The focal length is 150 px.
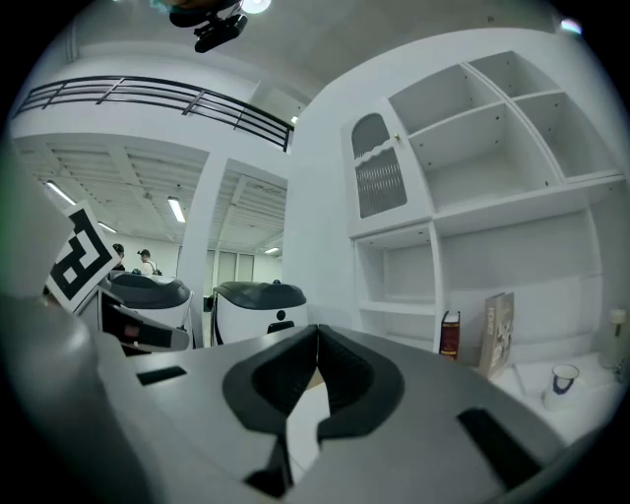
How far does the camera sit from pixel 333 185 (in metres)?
1.116

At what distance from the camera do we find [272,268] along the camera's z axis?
7.298 m

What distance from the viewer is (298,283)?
4.432 ft

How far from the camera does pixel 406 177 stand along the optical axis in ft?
1.368

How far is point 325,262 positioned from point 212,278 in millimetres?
6913

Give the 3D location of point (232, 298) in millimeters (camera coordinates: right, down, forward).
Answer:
(-438, 243, 687)

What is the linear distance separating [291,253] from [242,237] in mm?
4240

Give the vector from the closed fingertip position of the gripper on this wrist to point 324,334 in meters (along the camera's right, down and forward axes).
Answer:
(0.011, 0.005, -0.010)

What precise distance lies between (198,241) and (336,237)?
1241 mm

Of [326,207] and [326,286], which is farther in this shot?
[326,207]

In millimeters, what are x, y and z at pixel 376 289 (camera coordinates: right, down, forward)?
(257, 168, 618)

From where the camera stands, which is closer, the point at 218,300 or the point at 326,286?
the point at 218,300

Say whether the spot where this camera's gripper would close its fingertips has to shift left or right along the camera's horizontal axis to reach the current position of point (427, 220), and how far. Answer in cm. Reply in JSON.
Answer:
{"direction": "right", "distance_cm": 32.4}

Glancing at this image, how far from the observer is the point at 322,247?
1135mm

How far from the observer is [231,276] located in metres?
6.489

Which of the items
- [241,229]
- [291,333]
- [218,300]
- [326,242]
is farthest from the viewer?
[241,229]

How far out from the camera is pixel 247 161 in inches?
60.85

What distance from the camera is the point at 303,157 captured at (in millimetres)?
1620

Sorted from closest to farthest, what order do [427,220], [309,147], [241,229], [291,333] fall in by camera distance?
1. [291,333]
2. [427,220]
3. [309,147]
4. [241,229]

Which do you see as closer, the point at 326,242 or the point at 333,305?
the point at 333,305

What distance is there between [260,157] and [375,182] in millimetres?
1781

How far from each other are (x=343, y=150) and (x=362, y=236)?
1.584 feet

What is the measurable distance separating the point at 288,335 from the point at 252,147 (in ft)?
7.279

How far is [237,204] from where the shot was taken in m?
2.812

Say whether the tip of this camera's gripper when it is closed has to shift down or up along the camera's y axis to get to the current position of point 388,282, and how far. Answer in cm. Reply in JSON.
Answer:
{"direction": "down", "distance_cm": 9.4}

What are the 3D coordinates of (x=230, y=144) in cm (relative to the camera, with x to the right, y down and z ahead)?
(-104.7, -129.3, 141.1)

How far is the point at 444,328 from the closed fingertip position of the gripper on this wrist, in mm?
432
